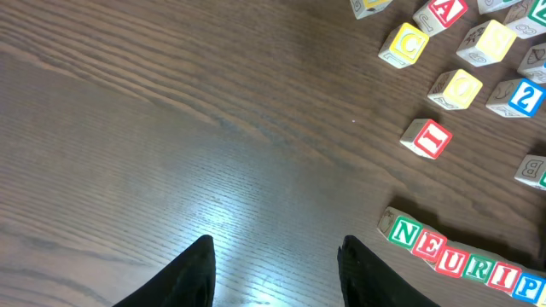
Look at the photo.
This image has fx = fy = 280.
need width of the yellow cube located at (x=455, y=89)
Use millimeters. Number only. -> 40
